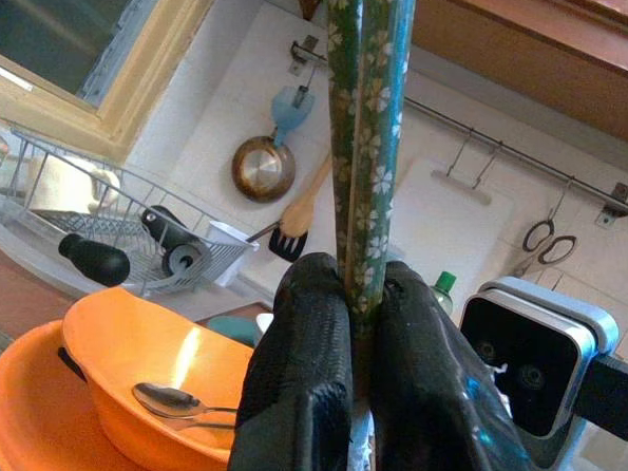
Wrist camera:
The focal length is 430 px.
**Question:** Quick one: the spot at [591, 362] or the spot at [420, 285], which is farther out from the camera?
**Answer:** The spot at [591, 362]

**Question:** For the spot at [202, 417] and the spot at [61, 123], which is farther from the camera?
**Answer:** The spot at [61, 123]

**Question:** Which is more close to camera, the spot at [18, 390] or the spot at [469, 4]?
**Answer:** The spot at [18, 390]

